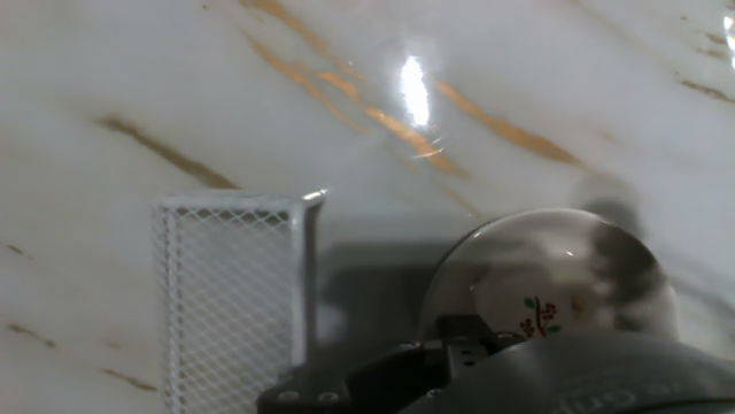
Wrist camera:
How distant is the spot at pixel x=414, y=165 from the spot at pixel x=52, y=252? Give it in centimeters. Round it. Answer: Roughly 16 centimeters.
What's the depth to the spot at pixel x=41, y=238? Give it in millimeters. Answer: The depth is 220 millimeters.
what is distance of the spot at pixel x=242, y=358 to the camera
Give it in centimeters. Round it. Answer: That's 22 centimeters.
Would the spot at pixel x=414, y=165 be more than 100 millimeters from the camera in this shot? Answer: Yes.
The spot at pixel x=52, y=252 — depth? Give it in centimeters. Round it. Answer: 22 centimeters from the camera.
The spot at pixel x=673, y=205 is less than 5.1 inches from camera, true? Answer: No.
